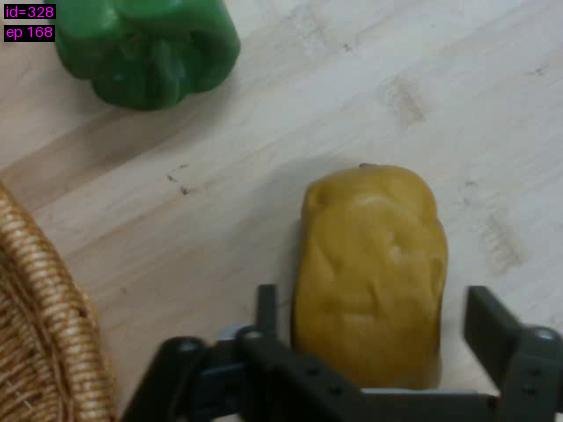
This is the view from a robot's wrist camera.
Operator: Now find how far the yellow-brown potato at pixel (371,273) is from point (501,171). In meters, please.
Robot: roughly 0.09 metres
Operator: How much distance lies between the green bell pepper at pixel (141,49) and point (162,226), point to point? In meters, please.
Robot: ~0.08 metres
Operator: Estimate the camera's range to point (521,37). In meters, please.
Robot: Maybe 0.23 metres.
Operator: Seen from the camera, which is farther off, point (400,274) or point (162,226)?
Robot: point (162,226)
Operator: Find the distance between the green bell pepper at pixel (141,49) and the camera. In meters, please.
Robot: Depth: 0.19 metres.
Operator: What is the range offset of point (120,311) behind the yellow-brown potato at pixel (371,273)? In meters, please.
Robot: 0.05 metres, approximately.
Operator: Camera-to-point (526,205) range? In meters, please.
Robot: 0.22 metres.
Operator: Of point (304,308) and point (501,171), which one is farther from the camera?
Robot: Point (501,171), by depth.
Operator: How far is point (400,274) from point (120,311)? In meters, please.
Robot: My estimate is 0.12 metres.
